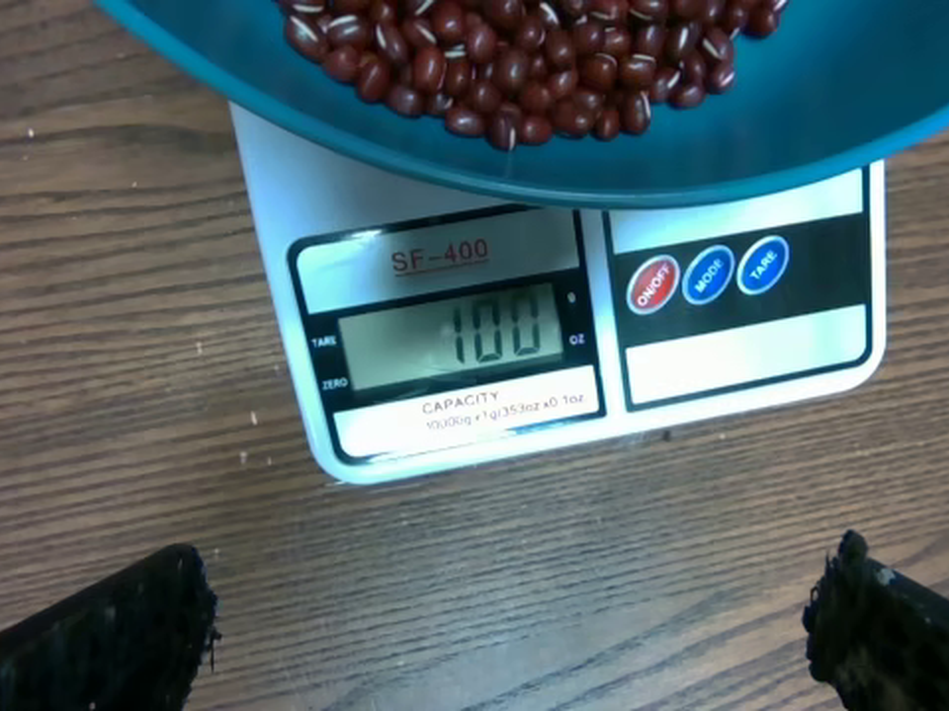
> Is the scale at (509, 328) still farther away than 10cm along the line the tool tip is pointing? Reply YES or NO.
NO
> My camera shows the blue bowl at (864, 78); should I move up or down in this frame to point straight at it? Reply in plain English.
As shown by the wrist cam, the gripper reaches the blue bowl in aim by moving up.
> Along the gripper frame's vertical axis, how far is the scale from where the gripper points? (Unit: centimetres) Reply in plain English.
In the gripper frame, the vertical correction needed to align with the scale is 1cm up.
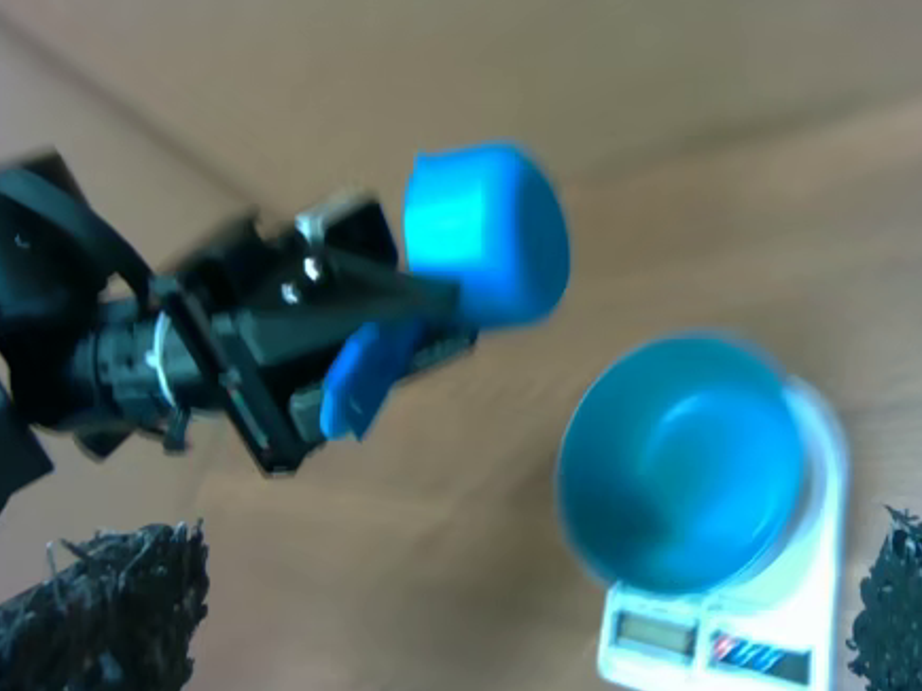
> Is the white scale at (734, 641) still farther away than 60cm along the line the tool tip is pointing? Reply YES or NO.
NO
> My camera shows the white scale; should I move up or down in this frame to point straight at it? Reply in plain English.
As shown by the wrist cam, the gripper reaches the white scale in aim by moving down.
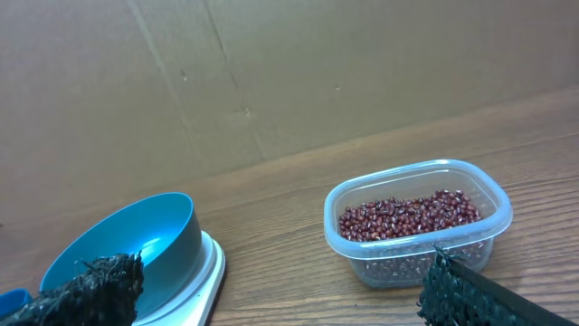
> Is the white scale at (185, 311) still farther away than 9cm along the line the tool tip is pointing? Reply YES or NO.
YES
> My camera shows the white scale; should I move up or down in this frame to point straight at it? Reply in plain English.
As shown by the wrist cam, the gripper reaches the white scale in aim by moving down.
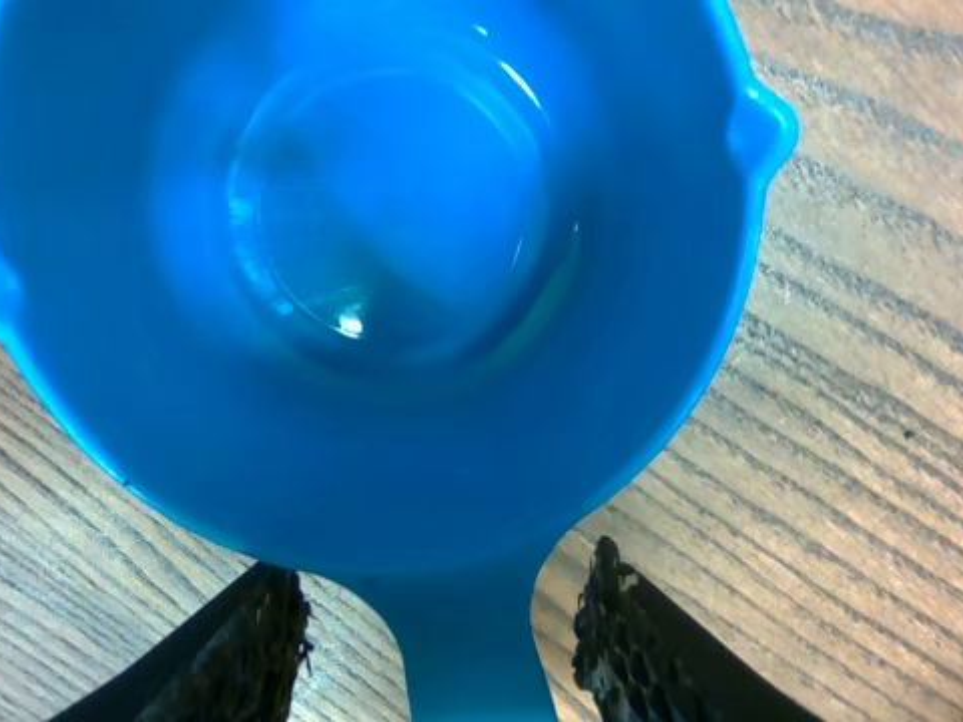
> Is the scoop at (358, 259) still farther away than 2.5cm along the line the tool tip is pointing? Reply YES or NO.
YES
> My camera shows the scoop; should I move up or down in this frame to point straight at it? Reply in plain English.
As shown by the wrist cam, the gripper reaches the scoop in aim by moving up.
